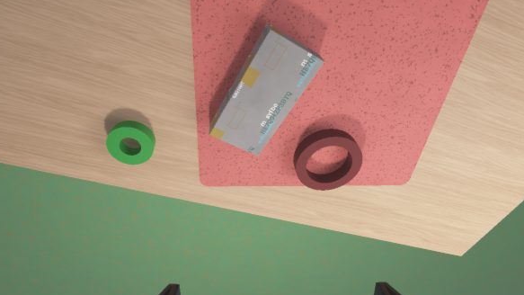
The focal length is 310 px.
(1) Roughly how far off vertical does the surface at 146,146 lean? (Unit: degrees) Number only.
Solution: 89
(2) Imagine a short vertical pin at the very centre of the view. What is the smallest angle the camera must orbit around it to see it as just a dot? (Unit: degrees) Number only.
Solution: 35
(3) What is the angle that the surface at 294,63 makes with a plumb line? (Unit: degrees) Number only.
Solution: 90
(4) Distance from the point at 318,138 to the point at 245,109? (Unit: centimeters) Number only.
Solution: 12.8
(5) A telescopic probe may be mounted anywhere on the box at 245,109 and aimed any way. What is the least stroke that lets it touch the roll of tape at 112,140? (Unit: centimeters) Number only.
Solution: 8.7
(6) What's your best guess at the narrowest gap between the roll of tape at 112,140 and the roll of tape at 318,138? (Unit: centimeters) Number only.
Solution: 22.3
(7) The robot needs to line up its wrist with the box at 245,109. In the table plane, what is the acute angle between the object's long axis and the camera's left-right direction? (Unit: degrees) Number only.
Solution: 59
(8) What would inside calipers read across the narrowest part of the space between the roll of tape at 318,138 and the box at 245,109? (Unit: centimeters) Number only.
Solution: 6.1
